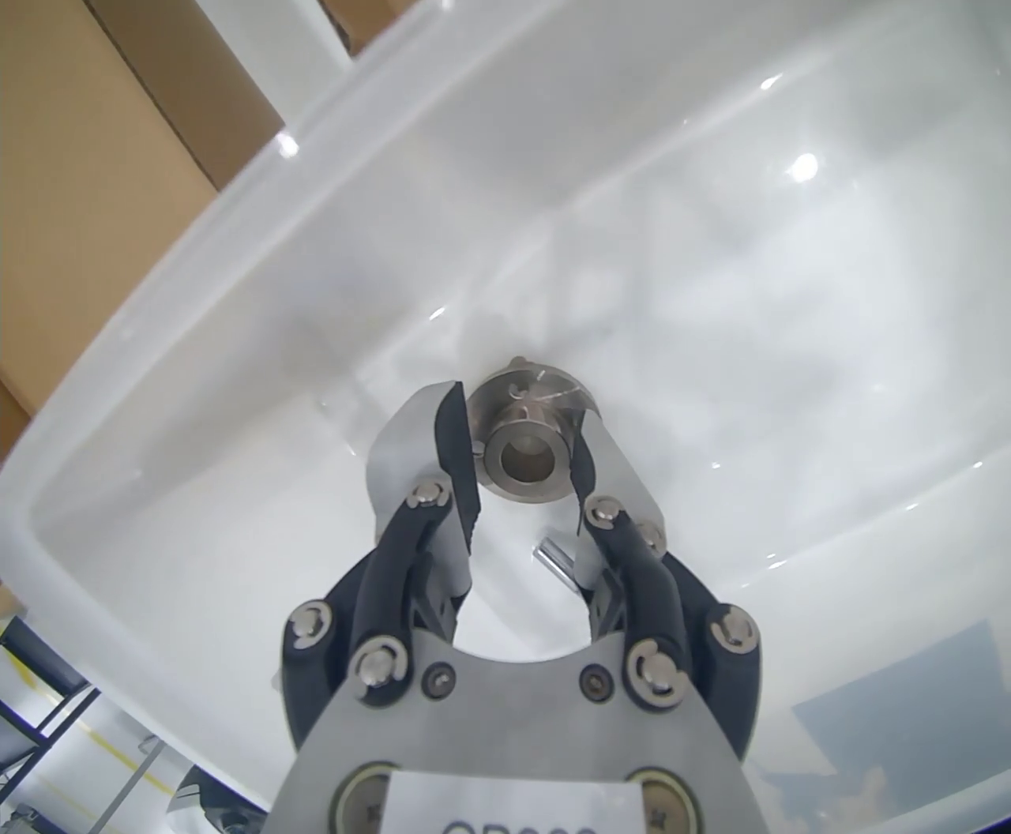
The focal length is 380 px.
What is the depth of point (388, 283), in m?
0.129
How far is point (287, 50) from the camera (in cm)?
10.6
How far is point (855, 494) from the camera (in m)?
0.142
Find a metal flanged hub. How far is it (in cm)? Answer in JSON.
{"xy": [521, 409], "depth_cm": 12.3}
